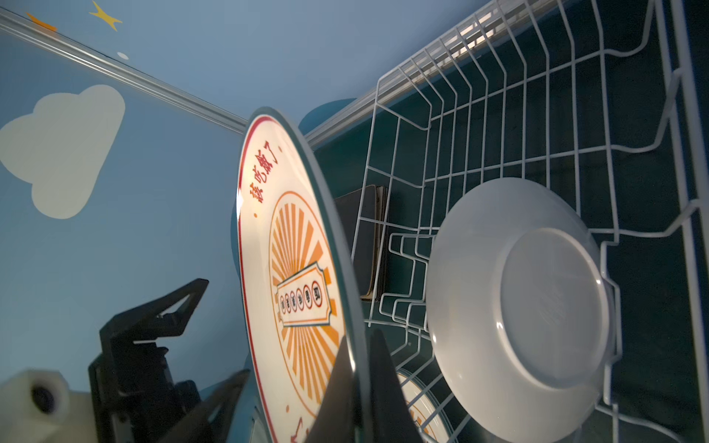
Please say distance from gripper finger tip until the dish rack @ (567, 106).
14.2 inches.

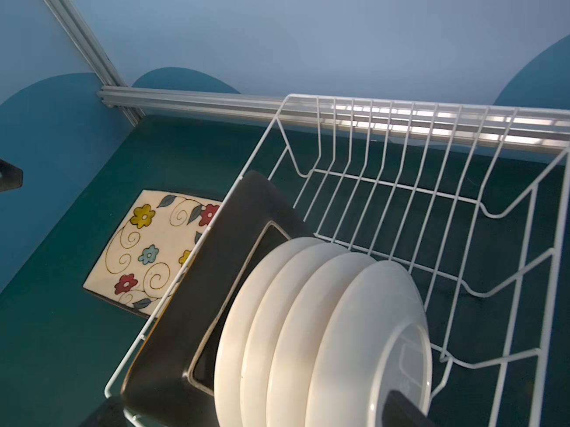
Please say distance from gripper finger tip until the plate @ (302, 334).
4.7 inches.

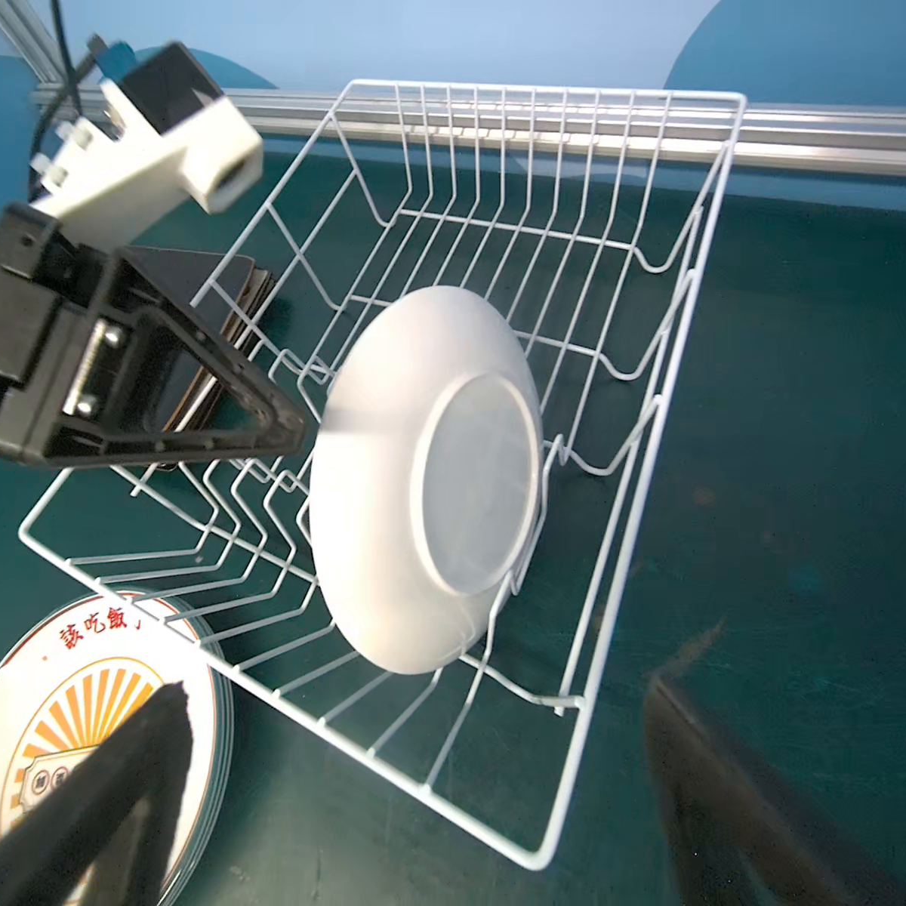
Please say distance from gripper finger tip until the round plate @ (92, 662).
14.9 inches.

